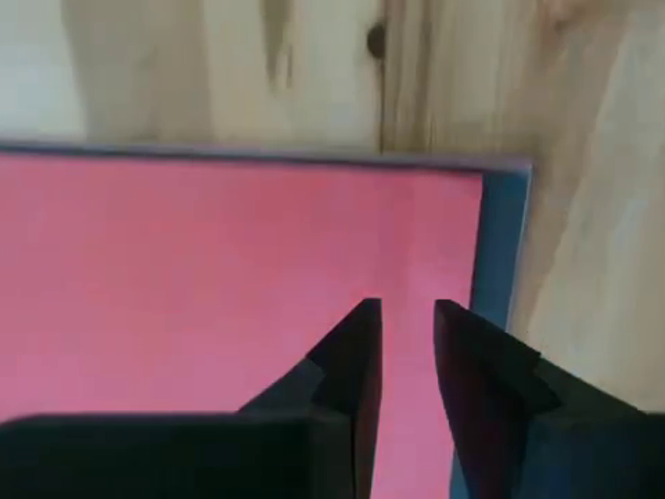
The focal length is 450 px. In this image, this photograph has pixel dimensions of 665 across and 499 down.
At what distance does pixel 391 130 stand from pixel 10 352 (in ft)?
0.568

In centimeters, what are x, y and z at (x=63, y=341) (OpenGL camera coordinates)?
(-10.3, -3.5, -18.0)

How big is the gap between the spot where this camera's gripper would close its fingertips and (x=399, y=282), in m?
0.037

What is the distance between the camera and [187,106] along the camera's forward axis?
0.457ft

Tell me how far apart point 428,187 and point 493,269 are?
0.033 metres

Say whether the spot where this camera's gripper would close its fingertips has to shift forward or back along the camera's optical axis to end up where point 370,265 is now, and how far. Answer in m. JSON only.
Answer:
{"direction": "forward", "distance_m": 0.036}

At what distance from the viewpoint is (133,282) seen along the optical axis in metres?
0.163

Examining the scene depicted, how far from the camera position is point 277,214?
0.472ft

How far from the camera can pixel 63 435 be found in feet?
0.114

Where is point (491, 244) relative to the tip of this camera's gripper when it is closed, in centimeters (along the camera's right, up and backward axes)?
(2.9, 2.0, -2.6)

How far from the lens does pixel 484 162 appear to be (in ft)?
0.415

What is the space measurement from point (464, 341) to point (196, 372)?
0.123m

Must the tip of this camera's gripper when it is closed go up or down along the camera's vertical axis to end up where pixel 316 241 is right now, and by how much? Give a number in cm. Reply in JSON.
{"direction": "up", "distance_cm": 2.1}

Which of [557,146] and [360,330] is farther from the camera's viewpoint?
[557,146]

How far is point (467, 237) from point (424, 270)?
0.017 m

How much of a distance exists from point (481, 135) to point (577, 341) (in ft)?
0.249

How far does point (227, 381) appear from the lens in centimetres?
17.2

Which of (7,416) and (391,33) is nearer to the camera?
(391,33)

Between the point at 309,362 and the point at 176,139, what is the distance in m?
0.099

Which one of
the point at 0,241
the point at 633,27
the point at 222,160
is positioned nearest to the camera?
the point at 633,27

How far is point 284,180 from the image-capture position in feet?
0.458

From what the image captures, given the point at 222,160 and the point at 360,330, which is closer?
the point at 360,330

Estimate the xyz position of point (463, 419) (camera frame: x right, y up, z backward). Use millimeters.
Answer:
(25, -32, -82)

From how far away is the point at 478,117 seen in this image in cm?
12.3

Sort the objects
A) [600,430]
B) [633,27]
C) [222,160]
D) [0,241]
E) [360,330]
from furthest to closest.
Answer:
[0,241] → [222,160] → [633,27] → [360,330] → [600,430]

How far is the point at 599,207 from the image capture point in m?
0.125

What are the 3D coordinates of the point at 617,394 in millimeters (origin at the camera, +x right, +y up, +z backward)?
(97, -50, -145)
